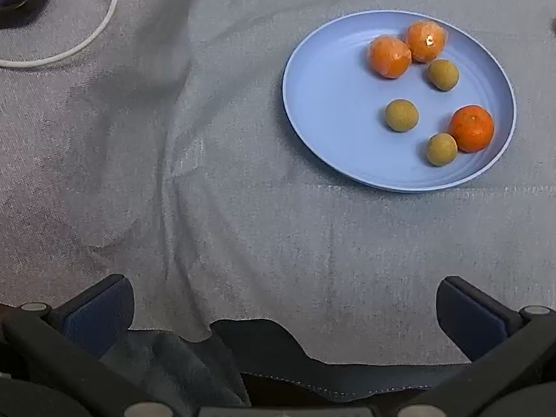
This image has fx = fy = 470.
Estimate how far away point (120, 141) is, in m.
0.306
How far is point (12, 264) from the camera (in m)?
0.211
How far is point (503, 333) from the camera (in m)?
0.095
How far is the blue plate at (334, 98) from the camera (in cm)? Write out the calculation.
True span ~ 19.9 cm
Edge pixels: (283, 73), (514, 128)
Span in pixels = sqrt((514 - 283)**2 + (128 - 73)**2) = 237 px
Distance = focal length * true span / span in pixels = 470 * 19.9 / 237 = 39.5 cm
